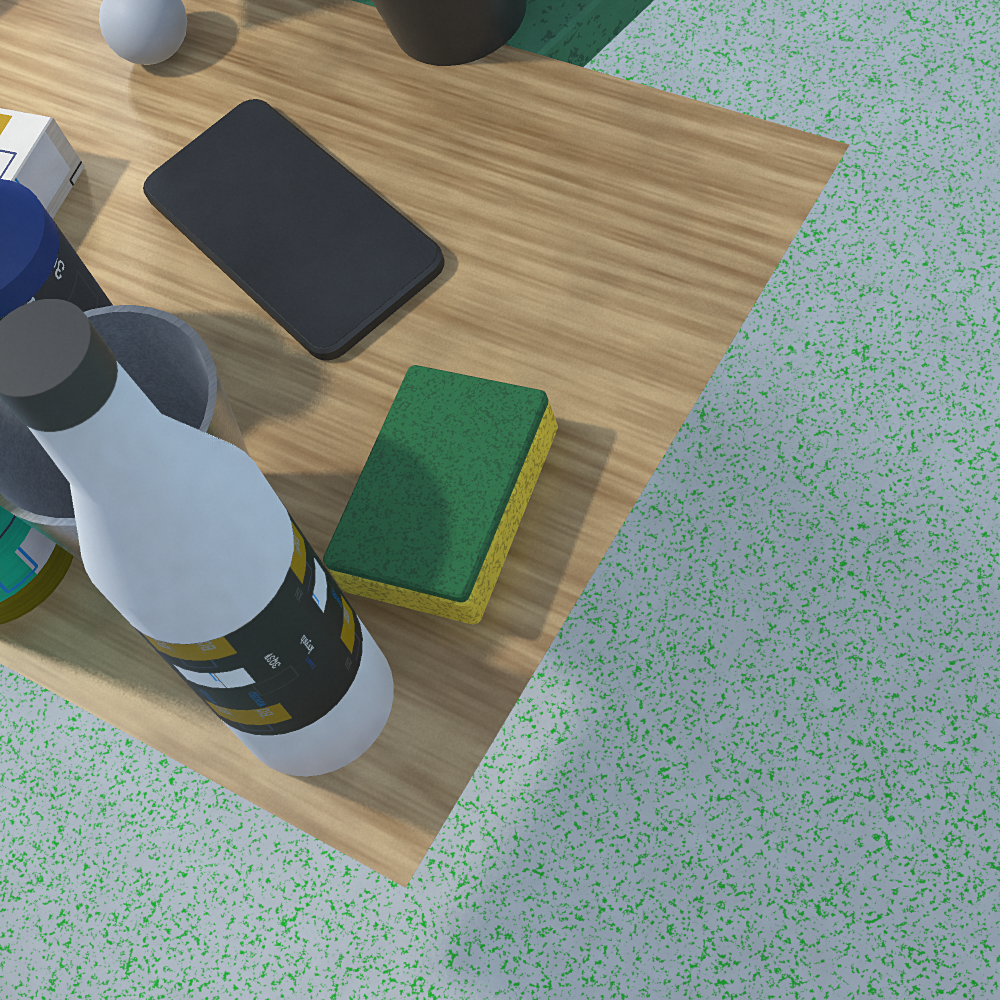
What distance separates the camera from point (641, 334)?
67.5 cm

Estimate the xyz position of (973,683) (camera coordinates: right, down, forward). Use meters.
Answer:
(0.393, 0.152, 1.407)

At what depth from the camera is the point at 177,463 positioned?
18.65 inches

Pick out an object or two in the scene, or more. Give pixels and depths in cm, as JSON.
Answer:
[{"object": "sponge", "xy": [442, 493], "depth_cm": 62.8}, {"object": "phone", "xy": [294, 228], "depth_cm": 73.2}]

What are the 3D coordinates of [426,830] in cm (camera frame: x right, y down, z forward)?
(-2.6, 11.5, 59.2)

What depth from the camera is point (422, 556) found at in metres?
0.617

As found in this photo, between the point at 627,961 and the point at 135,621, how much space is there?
0.934 m

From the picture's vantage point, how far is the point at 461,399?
2.123 ft

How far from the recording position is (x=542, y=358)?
26.77 inches

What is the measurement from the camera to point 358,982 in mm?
1397

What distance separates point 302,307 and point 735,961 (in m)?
0.816

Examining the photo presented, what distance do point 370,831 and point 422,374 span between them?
0.580 ft

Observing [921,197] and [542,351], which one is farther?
[921,197]

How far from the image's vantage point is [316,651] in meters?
0.551

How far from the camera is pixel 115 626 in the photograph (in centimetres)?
66.2

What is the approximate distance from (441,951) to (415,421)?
0.848 m

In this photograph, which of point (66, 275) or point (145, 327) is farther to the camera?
point (66, 275)

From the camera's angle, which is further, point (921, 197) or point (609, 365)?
point (921, 197)
